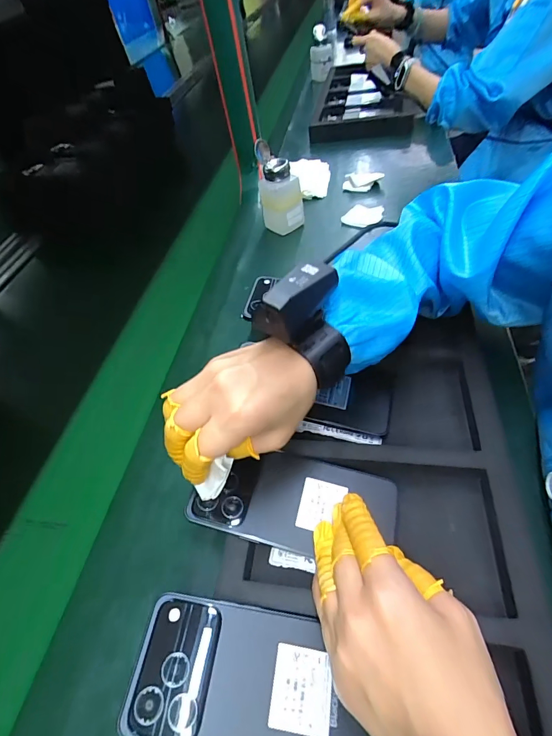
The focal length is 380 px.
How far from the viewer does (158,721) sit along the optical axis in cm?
21.8

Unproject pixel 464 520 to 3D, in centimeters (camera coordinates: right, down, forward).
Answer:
(14.4, 11.6, 29.0)

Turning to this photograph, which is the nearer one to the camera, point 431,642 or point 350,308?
point 431,642

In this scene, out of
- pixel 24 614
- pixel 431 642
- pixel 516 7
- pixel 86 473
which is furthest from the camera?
pixel 516 7

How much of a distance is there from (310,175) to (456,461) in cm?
64.9

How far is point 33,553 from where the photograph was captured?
1.091 ft

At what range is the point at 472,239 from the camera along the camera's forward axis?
316 mm

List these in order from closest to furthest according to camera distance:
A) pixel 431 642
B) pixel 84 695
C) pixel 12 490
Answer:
pixel 431 642 < pixel 84 695 < pixel 12 490

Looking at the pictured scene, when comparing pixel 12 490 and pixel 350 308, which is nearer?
pixel 350 308

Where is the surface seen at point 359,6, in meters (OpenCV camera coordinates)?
(0.186, -0.806, 0.850)

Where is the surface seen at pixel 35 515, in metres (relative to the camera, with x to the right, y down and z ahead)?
(-0.237, 0.145, 0.376)

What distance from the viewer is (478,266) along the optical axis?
298 millimetres

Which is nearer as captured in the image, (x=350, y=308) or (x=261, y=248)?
(x=350, y=308)

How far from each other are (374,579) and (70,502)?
318 millimetres

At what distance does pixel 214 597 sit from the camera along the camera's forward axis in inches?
10.40

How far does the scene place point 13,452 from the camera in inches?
20.21

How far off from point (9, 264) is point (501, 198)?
909 mm

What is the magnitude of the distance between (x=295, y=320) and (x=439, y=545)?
0.20 metres

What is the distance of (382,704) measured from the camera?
18.6cm

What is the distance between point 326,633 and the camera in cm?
23.0

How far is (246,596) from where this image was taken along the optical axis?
0.868 feet

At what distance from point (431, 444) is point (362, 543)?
12.2 cm

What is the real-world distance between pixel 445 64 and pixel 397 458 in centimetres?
105.7
